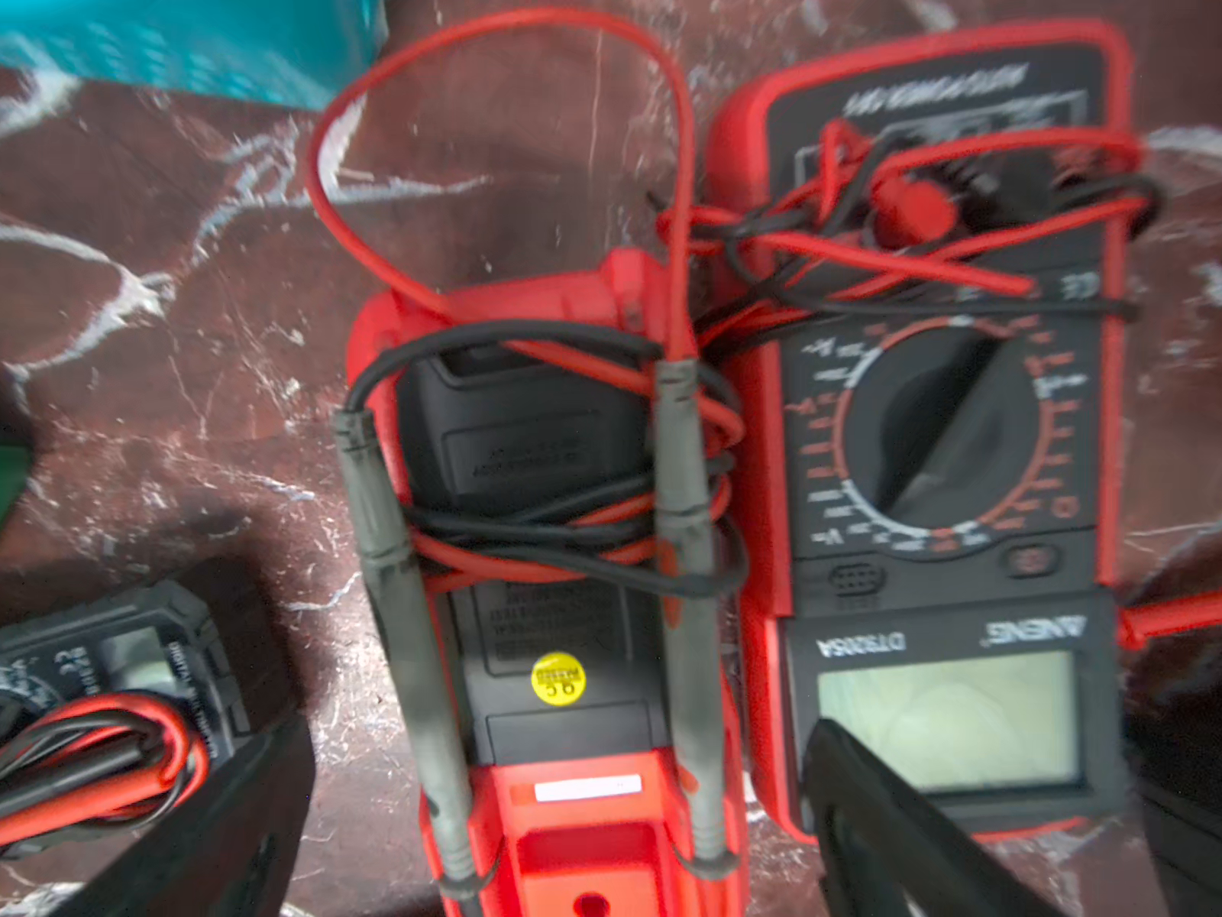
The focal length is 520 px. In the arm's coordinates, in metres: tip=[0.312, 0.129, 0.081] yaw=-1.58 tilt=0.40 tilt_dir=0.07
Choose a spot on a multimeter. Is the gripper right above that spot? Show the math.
Multimeter: pixel (926, 456)
Going straight down, the gripper lands at: (556, 686)
Offset right in the picture ~ 0.085 m
Offset up in the picture ~ 0.048 m
Picture right, in the arm's axes = (cos(yaw), sin(yaw)) = (cos(-1.58), sin(-1.58)) = (-0.009, -1.000)
Picture up, in the arm's axes = (-sin(yaw), cos(yaw)) = (1.000, -0.009)
Move = offset right * picture right + offset up * picture up = 0.085 * (-0.009, -1.000) + 0.048 * (1.000, -0.009) = (0.047, -0.085) m
Goal = tip + move = (0.312, 0.129) + (0.047, -0.085) = (0.359, 0.044) m
Distance to move = sqrt(0.047**2 + (-0.085)**2) = 0.097 m
Lined up (within 0.02 m)? 0.097 >= 0.02, so no
